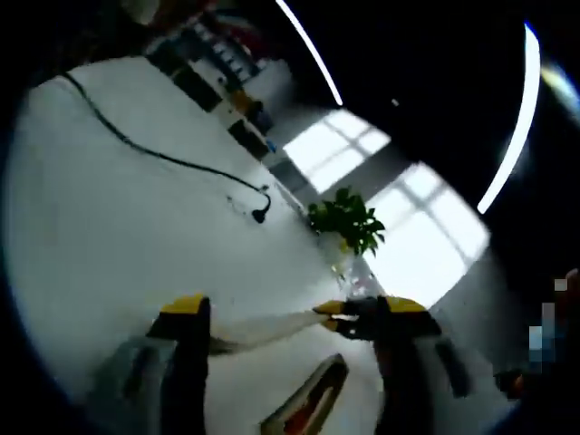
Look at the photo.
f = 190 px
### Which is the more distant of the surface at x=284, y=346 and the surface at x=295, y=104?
surface at x=295, y=104

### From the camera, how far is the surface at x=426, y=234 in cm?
217.7

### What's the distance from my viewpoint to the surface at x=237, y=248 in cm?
28.8

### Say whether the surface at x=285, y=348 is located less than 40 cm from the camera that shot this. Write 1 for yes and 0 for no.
1

